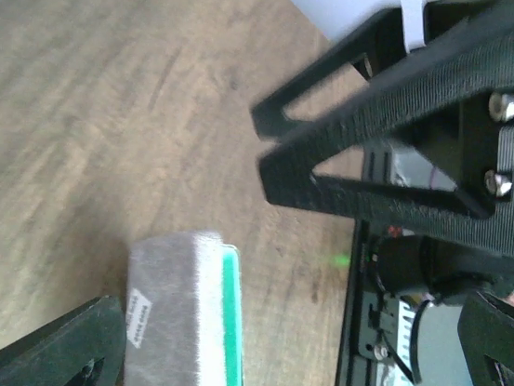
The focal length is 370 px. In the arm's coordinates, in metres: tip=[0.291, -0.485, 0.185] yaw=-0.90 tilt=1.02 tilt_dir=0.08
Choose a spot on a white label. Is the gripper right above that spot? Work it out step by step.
White label: pixel (138, 305)
Spot straight below the gripper: (97, 317)
Gap right in the image ≈ 0.010 m
Gap up in the image ≈ 0.006 m
Image right, in the arm's axes = (cos(yaw), sin(yaw)) = (cos(-0.90), sin(-0.90)) = (0.622, -0.783)
Image up, in the arm's axes = (-sin(yaw), cos(yaw)) = (0.783, 0.622)
Move = gap right · image right + gap up · image up = 0.010 · (0.622, -0.783) + 0.006 · (0.783, 0.622) = (0.011, -0.004) m
Goal = tip + move = (0.291, -0.485) + (0.011, -0.004) = (0.302, -0.489) m
Distance to move = √(0.011² + (-0.004)²) = 0.012 m
Lined up (within 0.02 m)? 0.012 < 0.02, so yes
